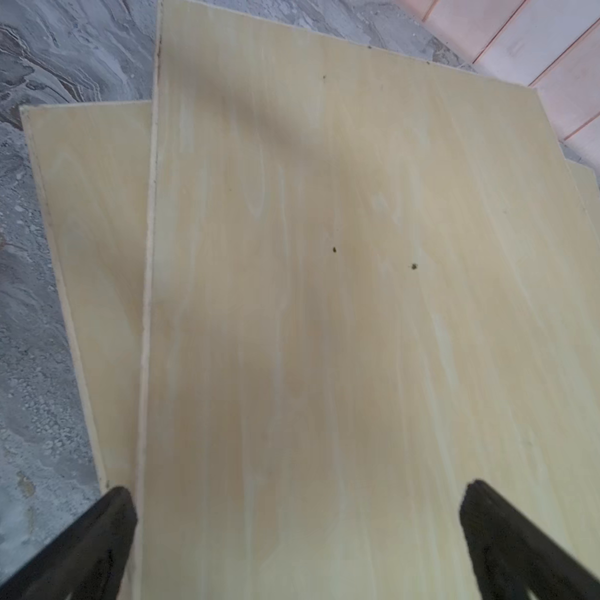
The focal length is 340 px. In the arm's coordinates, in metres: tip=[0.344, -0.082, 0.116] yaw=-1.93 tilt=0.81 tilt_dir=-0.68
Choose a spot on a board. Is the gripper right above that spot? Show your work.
Board: at (392, 344)
Spot straight below the gripper: (255, 466)
Offset right in the picture ~ 0.068 m
Offset up in the picture ~ 0.053 m
Picture right, in the arm's axes = (cos(yaw), sin(yaw)) = (cos(-1.93), sin(-1.93)) = (-0.352, -0.936)
Picture up, in the arm's axes = (-sin(yaw), cos(yaw)) = (0.936, -0.352)
Move = offset right * picture right + offset up * picture up = 0.068 * (-0.352, -0.936) + 0.053 * (0.936, -0.352) = (0.026, -0.082) m
Target = tip + move = (0.344, -0.082) + (0.026, -0.082) = (0.370, -0.164) m
Distance to move = sqrt(0.026**2 + (-0.082)**2) = 0.086 m
Lined up (within 0.02 m)? 0.086 >= 0.02, so no
